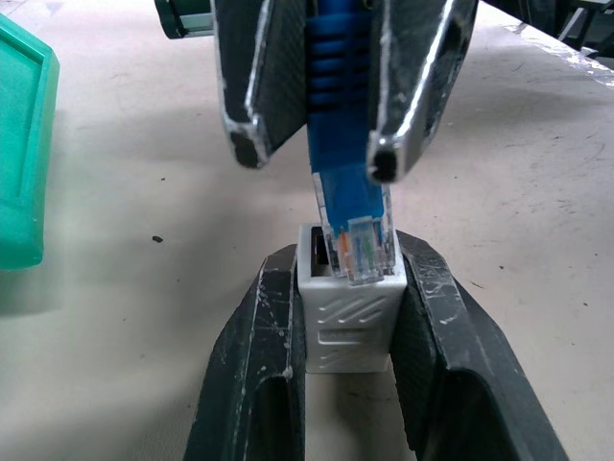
**Question:** Note to self: check how much farther the spot at (97, 307) is from the camera than the white coupler @ (347, 327). (in millimeters) No need to be exact.
**Answer:** Approx. 29 millimeters

**Question:** From the camera's point of view, is the spot at (78, 437) more than 110 millimeters away? (Y/N)
**Answer:** N

**Question:** Where along the depth axis is the spot at (532, 131), counting from the camera in millimeters? No need to be exact.
**Answer:** Approx. 166 millimeters

**Question:** Does the spot at (429, 202) sit beyond the 70 millimeters mark from the camera? (Y/N)
**Answer:** Y

**Question:** How far is the spot at (94, 175) from where the picture was taken in millimeters? No need to be exact.
**Answer:** Approx. 155 millimeters

**Question:** Report the depth value at the spot at (475, 152). (in millimeters) No need to be exact.
**Answer:** Approx. 154 millimeters

**Question:** Checking: how far is the spot at (432, 176) from my camera right now in millimeters? No need to be exact.
**Answer:** Approx. 143 millimeters

**Question:** Report the point-to-point distance between the white coupler @ (347, 327) and the spot at (432, 176). (in millimeters) No need to be exact.
**Answer:** Approx. 87 millimeters

